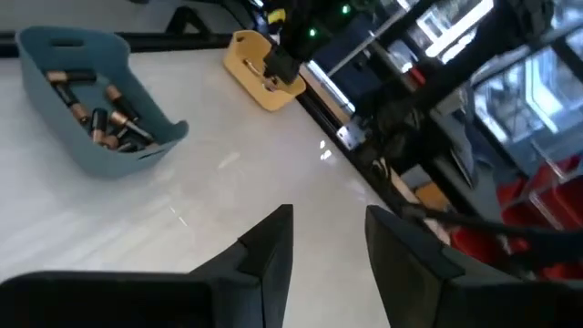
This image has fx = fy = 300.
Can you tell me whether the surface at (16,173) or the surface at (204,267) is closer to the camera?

the surface at (204,267)

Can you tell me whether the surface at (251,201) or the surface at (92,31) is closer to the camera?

the surface at (92,31)

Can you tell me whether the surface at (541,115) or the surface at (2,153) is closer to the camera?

the surface at (2,153)

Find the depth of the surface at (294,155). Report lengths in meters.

0.547 m

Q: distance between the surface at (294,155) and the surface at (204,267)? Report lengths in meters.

0.486 m

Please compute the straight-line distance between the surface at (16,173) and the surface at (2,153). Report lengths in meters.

0.022 m

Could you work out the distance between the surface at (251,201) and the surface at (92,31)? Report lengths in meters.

0.271 m

